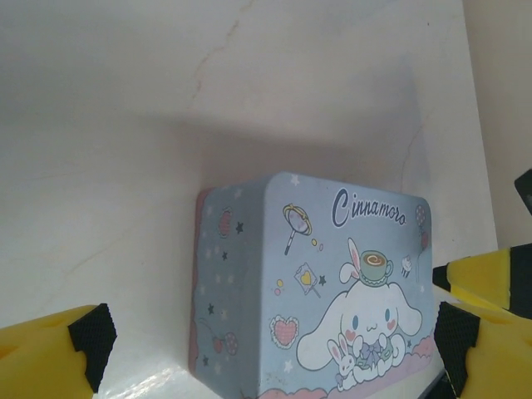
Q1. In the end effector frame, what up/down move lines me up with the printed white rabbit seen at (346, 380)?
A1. down: 99 millimetres

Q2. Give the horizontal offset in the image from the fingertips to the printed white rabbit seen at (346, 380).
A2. right: 43 millimetres

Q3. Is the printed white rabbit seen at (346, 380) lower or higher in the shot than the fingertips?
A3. lower

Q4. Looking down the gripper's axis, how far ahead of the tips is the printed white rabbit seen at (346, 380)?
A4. 51 millimetres

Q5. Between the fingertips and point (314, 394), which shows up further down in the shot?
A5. point (314, 394)

